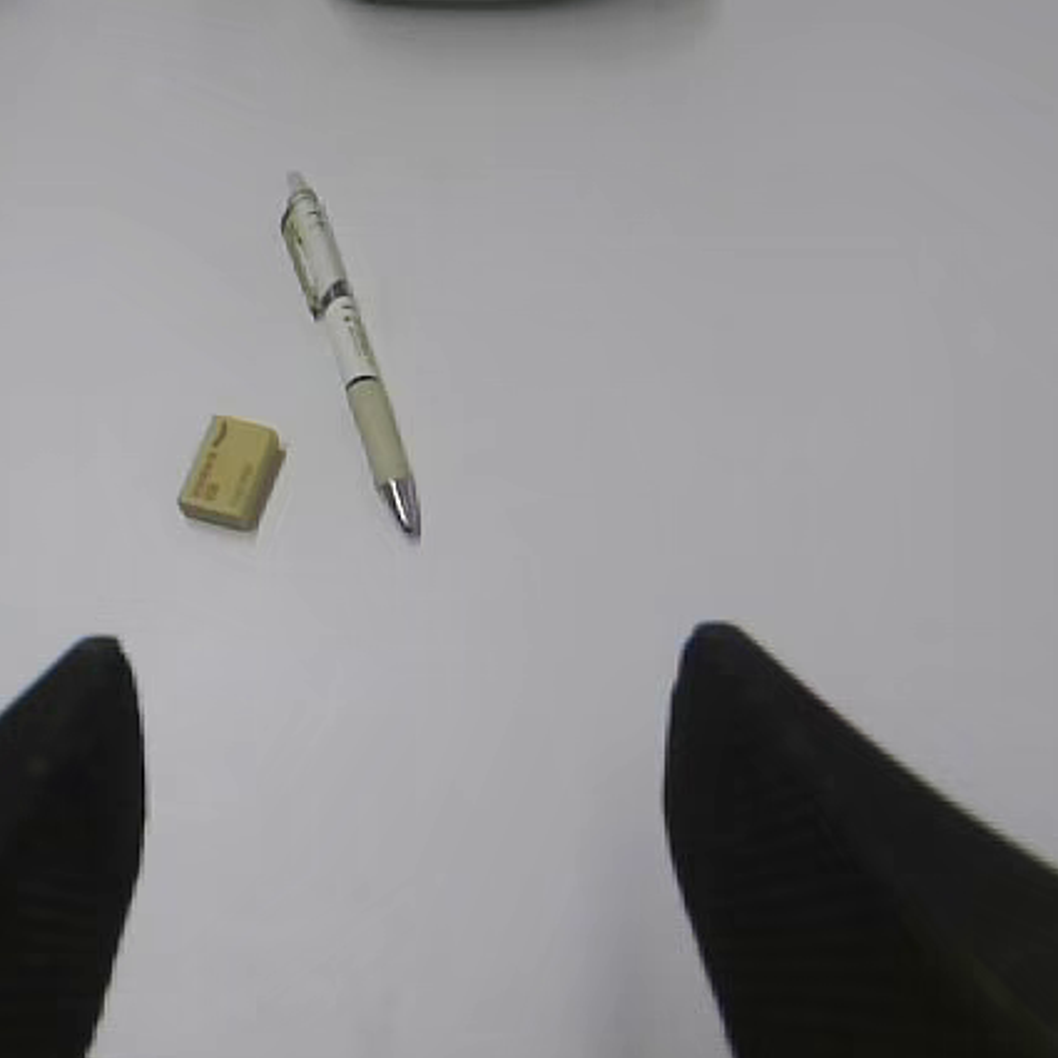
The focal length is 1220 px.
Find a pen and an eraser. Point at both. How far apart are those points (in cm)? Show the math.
Pen: pixel (312, 247), depth: about 41.6 cm
Eraser: pixel (225, 491), depth: about 36.8 cm
Offset in the image plane: about 8.5 cm
Depth offset = 41.6 - 36.8 = 4.8 cm
Total distance = sqrt(offset in the image plane^2 + depth offset^2) = sqrt(8.5^2 + 4.8^2) = 9.8 cm
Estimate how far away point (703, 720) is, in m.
0.109
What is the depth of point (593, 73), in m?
0.463
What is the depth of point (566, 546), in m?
0.368
